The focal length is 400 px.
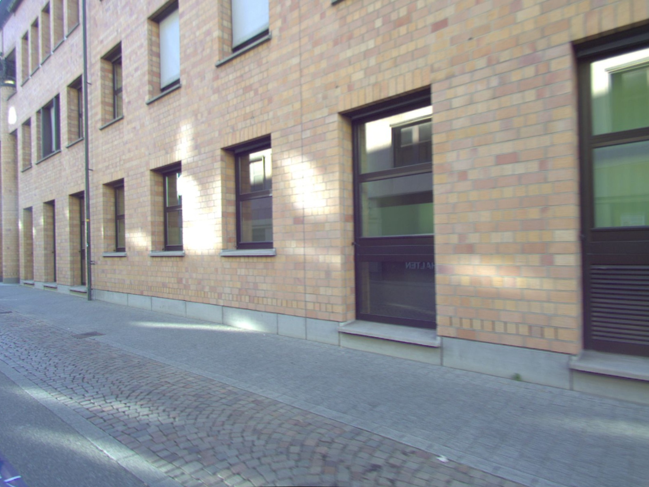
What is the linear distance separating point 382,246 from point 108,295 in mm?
9126

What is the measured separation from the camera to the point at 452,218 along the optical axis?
5.02m

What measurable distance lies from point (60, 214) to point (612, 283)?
16.1 metres

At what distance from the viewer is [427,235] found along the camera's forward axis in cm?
560

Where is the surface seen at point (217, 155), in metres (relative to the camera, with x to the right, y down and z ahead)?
(-2.16, -1.73, 8.06)

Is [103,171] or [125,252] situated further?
[103,171]

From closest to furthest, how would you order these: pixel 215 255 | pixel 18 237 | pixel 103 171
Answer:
pixel 215 255 < pixel 103 171 < pixel 18 237

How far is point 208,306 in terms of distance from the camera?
27.3 ft

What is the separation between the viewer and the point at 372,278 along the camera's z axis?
654 cm

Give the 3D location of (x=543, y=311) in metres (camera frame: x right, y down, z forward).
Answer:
(2.30, 0.69, 4.40)

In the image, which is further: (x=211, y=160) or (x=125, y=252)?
(x=125, y=252)

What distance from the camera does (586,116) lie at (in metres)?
4.47

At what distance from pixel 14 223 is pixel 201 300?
1700cm

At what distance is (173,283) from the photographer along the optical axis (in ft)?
30.1

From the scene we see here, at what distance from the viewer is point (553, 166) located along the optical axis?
14.3ft

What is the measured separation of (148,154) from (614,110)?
9.29m

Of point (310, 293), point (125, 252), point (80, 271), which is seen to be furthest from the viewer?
point (80, 271)

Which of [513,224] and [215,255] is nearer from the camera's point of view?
[513,224]

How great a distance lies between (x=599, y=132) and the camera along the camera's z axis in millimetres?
4424

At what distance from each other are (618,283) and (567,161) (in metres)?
1.32

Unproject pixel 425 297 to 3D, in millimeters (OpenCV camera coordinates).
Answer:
(1488, 781, 6086)

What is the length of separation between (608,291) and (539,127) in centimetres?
181

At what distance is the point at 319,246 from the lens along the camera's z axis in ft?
21.1
